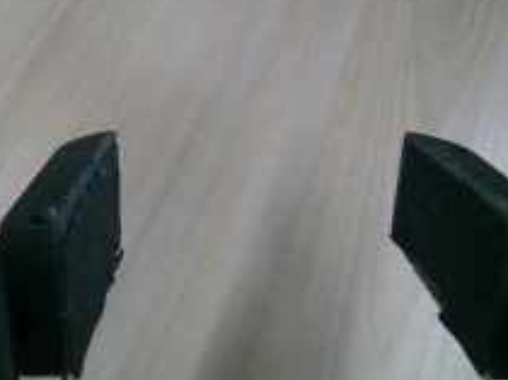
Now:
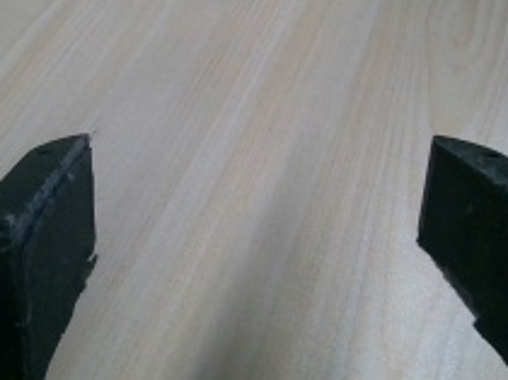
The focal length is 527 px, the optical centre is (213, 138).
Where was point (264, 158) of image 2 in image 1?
[256, 152]
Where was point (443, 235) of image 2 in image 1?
[413, 230]
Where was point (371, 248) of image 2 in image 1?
[360, 232]
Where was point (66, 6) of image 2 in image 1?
[63, 17]
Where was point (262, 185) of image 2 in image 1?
[254, 178]
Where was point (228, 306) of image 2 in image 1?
[225, 295]
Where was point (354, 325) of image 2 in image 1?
[345, 307]
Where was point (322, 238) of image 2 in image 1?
[313, 225]
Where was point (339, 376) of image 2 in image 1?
[331, 355]
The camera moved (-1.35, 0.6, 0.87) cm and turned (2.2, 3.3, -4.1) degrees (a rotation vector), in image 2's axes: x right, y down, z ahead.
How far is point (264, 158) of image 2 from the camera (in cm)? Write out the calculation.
Same point in image 1: (256, 152)
Lens distortion: small
Without the rotation = (256, 152) rotated by (-2.2, -3.3, 4.1) degrees = (224, 174)
Disparity in x = 224 - 264 = -40 px
Pixels from centre = 224 - 213 = 11 px
Depth = (focal length * move right - pixels from centre * move ahead) / disparity = (527 * (-1.35) - 11 * 0.87) / (-40) = (-711.45 - 9.57) / (-40) = -721.02 / (-40) = 18.0 cm
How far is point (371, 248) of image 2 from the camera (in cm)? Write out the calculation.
Same point in image 1: (360, 232)
Lens distortion: small
Without the rotation = (360, 232) rotated by (-2.2, -3.3, 4.1) degrees = (321, 261)
Disparity in x = 321 - 371 = -50 px
Pixels from centre = 321 - 213 = 108 px
Depth = (focal length * move right - pixels from centre * move ahead) / disparity = (527 * (-1.35) - 108 * 0.87) / (-50) = (-711.45 - 93.96) / (-50) = -805.41 / (-50) = 16.1 cm
